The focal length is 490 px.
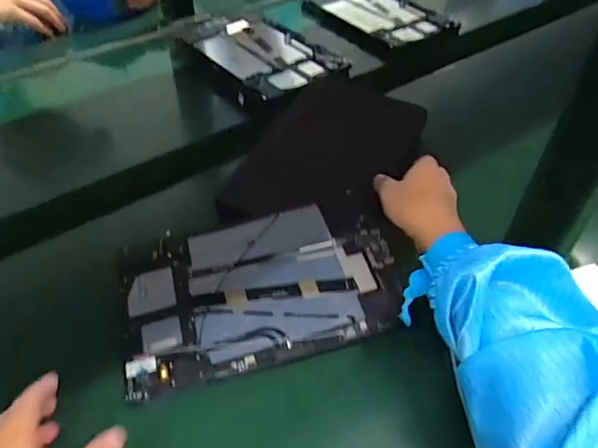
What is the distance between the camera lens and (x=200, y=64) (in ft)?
2.41

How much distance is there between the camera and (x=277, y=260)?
443 mm

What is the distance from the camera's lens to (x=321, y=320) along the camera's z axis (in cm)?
40.5

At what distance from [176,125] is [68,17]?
0.27 meters

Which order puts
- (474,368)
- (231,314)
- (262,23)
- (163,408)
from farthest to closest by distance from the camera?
(262,23), (231,314), (163,408), (474,368)

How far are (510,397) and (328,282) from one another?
0.19 m

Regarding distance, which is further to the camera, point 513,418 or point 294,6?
point 294,6

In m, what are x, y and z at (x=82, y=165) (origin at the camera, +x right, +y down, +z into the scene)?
(-0.450, -0.121, 1.013)

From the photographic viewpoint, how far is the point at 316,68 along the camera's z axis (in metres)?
0.67

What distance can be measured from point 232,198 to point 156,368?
0.19 metres

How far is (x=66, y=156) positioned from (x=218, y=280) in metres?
0.70

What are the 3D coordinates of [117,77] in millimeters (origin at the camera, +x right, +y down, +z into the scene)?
(-333, -269, 897)

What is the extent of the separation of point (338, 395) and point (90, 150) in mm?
837

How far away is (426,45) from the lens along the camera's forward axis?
731mm

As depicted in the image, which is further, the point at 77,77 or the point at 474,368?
the point at 77,77

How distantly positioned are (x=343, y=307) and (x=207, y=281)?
0.400 ft

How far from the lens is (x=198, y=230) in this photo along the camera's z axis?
0.47 meters

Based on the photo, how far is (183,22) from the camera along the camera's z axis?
0.80 m

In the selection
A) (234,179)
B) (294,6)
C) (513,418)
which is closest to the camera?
(513,418)

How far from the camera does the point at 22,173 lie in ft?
3.06

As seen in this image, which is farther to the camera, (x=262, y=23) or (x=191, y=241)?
(x=262, y=23)

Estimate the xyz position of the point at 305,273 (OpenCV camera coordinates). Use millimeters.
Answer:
(6, 44, 432)

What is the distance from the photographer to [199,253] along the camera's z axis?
0.46 meters
